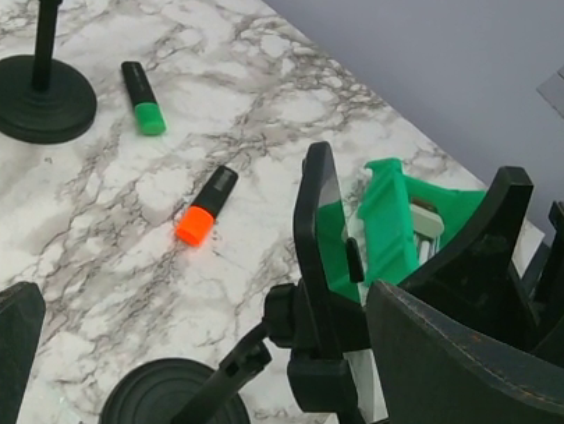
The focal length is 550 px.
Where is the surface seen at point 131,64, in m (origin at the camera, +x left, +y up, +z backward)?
(0.167, 0.163, -0.594)

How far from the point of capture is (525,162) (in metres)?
0.754

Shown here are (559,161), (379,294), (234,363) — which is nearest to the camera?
(379,294)

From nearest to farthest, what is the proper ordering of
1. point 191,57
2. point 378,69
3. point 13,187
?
1. point 13,187
2. point 191,57
3. point 378,69

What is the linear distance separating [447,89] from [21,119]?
54.9 cm

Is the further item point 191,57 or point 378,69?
point 378,69

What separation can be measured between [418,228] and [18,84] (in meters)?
0.437

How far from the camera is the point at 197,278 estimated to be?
0.478 meters

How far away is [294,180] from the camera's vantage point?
609 millimetres

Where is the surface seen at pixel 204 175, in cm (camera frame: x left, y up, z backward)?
(8.1, 3.8, -55.8)

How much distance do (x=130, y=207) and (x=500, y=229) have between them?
336 mm

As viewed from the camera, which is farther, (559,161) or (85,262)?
(559,161)

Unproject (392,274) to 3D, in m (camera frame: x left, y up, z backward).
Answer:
(-0.100, -0.057, -0.514)

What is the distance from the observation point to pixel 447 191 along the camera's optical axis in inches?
25.14

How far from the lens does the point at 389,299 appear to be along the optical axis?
0.440 ft

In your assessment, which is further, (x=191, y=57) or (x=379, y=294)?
(x=191, y=57)

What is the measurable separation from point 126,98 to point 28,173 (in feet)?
0.498

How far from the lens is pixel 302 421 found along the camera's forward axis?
438 millimetres

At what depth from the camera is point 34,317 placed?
0.137 metres

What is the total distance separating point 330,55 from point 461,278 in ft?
2.076

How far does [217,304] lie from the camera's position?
0.471 m

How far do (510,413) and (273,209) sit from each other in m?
0.493

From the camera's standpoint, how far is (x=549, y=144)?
28.66 inches
